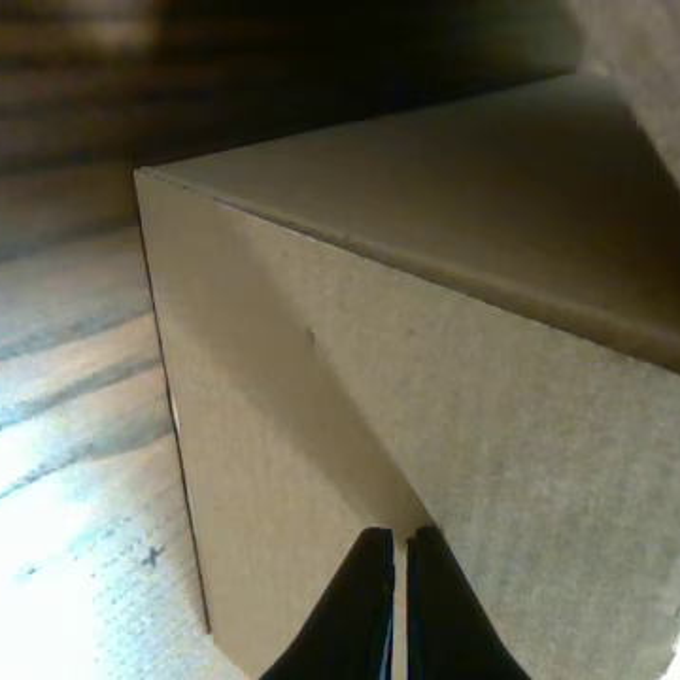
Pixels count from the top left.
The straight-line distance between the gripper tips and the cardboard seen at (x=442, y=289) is 4.5 cm.
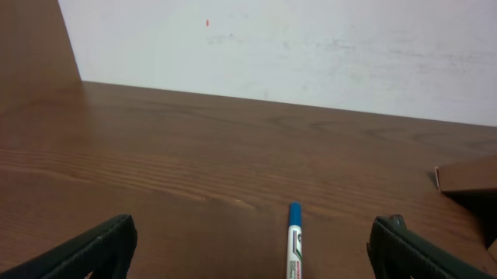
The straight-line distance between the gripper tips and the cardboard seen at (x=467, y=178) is 36.1 cm.
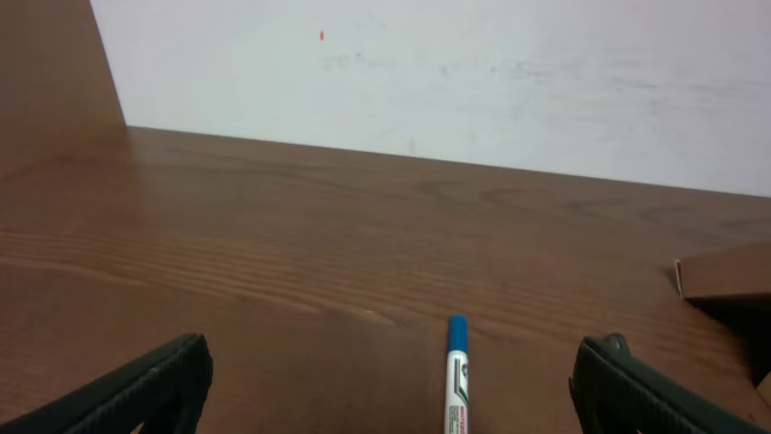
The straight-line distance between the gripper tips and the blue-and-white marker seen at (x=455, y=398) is 18.2 cm.
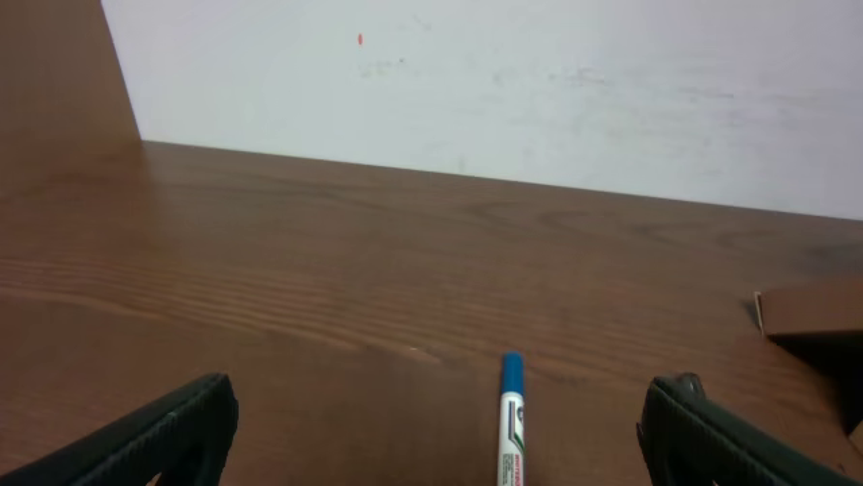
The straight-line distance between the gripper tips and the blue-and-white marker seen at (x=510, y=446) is 18.2 cm.
